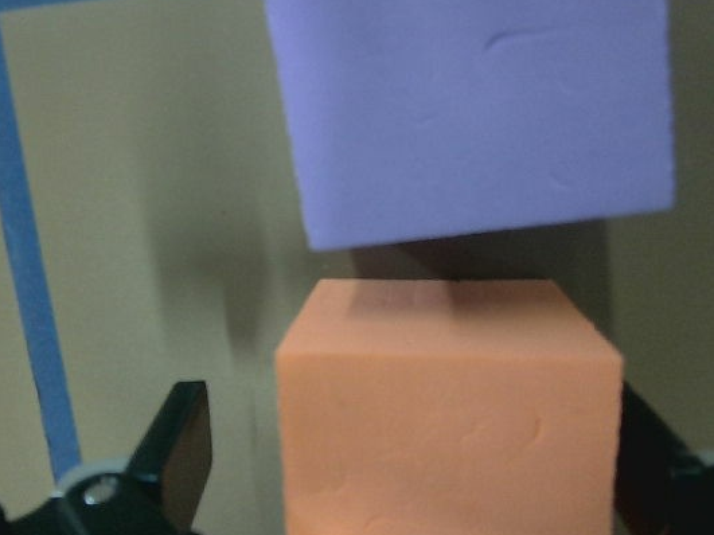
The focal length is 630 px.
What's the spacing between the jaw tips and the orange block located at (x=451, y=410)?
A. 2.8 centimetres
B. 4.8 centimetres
B
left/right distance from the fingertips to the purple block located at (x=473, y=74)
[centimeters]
right 0.9 centimetres
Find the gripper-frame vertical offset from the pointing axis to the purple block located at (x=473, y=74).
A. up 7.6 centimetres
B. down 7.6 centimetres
A
